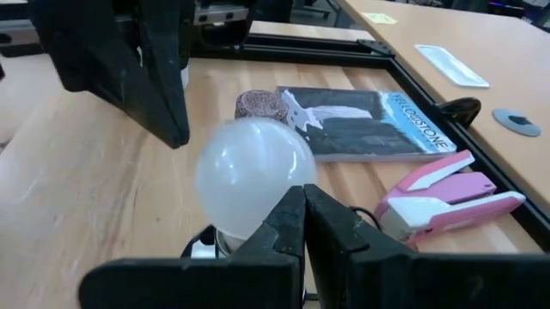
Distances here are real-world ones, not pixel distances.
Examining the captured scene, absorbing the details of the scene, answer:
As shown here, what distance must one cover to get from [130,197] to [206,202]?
163 millimetres

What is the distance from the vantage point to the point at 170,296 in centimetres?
3.5

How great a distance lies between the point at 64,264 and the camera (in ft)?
0.669

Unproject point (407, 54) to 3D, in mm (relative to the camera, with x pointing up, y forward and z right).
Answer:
(218, 610, 292)

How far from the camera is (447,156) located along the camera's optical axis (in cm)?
34.5

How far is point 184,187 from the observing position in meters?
0.270

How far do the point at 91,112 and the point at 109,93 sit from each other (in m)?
0.218

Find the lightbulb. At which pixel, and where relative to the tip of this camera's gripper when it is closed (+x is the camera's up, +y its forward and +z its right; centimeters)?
(253, 176), offset (0.9, 0.8, -2.0)

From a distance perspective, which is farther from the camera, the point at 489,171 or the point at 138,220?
the point at 489,171

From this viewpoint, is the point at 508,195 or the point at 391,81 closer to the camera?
the point at 508,195

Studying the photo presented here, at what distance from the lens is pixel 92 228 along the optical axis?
0.227 m

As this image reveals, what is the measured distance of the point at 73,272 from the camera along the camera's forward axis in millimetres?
201

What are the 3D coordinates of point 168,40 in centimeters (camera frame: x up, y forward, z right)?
(5.8, 14.3, -5.6)

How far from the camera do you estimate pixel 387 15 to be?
805 millimetres

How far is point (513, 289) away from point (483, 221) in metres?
0.318

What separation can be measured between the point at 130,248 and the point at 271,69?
34.3cm

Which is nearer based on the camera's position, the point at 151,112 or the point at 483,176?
the point at 151,112

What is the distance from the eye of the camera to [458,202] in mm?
276
